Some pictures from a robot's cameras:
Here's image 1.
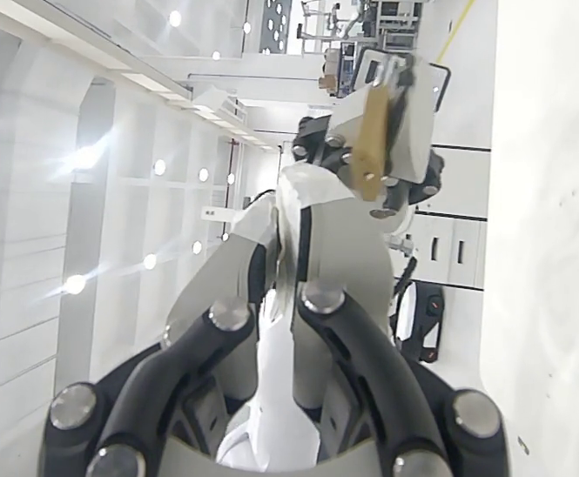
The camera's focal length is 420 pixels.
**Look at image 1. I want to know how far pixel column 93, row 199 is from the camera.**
513.3 cm

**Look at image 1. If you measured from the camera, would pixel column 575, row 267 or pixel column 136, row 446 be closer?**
pixel column 136, row 446

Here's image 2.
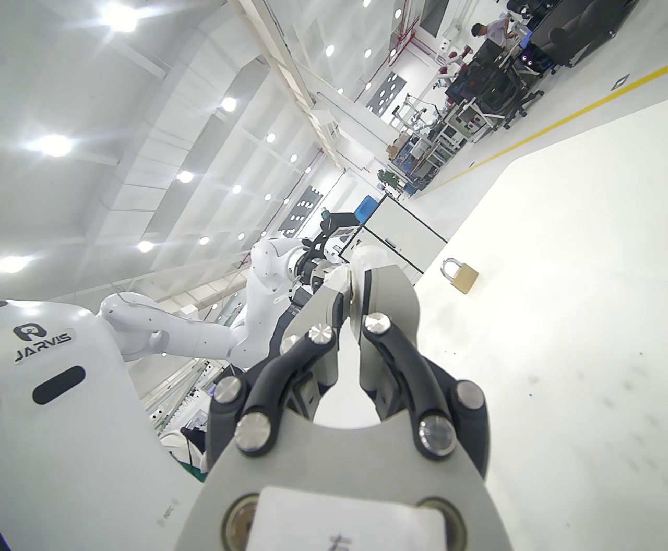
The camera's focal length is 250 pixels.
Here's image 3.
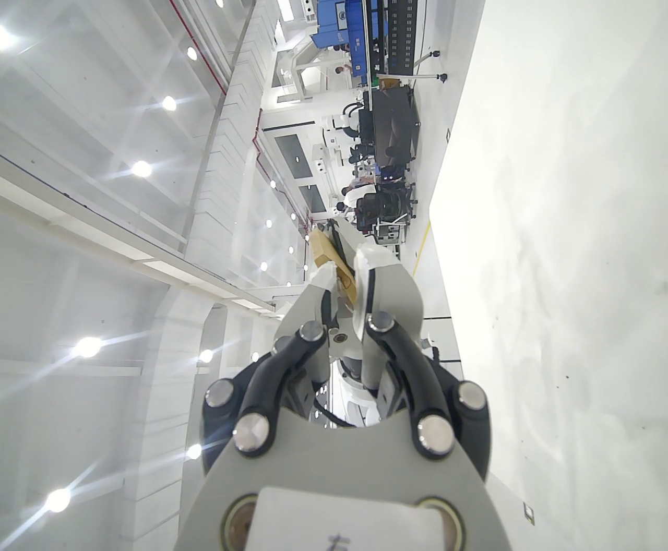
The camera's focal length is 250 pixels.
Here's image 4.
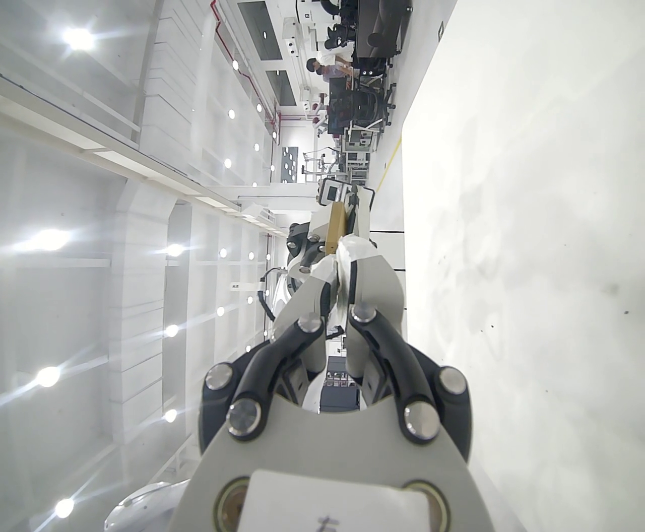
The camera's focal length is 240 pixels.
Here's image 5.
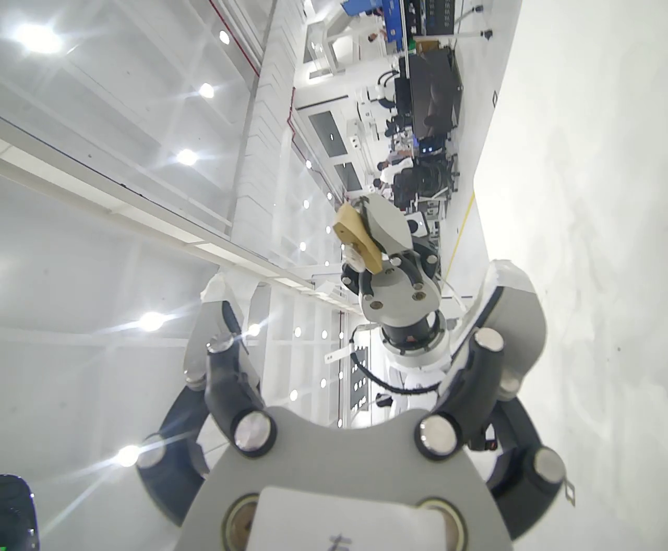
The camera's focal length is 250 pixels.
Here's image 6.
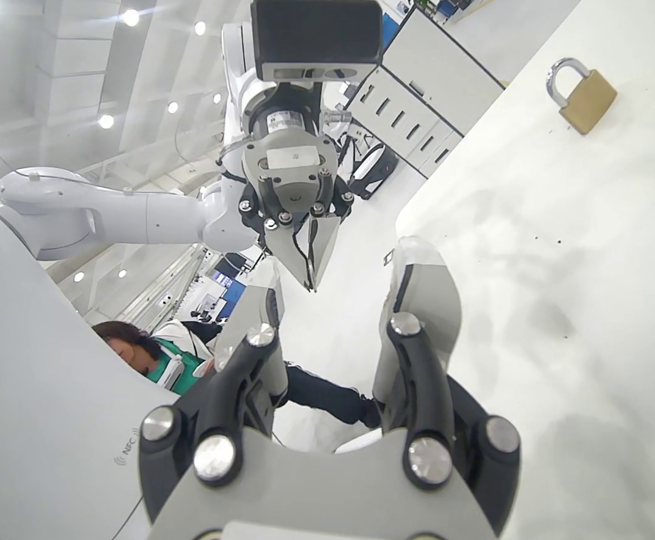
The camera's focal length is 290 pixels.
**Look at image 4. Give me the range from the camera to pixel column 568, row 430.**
15.3 cm

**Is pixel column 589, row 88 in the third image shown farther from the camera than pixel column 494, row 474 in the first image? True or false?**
true

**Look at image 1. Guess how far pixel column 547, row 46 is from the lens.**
44.4 cm

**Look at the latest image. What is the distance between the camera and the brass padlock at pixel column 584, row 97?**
24.7 cm

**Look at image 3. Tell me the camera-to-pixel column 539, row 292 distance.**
28.0 cm

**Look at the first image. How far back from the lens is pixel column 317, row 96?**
650.1 cm

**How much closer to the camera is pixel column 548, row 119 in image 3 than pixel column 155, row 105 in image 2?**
263.8 cm

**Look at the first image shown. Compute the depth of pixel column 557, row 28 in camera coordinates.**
42.3 cm

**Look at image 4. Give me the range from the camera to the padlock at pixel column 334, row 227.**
16.3 cm

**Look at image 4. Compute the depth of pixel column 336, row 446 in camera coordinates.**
5.4 cm

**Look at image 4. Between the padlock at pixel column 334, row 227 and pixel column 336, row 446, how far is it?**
12.5 cm

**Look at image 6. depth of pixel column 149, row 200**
45.5 cm

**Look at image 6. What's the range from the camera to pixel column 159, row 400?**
37.7 cm

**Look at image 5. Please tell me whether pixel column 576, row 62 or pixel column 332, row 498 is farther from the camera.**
pixel column 576, row 62

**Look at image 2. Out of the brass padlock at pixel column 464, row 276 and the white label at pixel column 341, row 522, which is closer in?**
the white label

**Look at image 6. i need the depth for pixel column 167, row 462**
6.3 cm

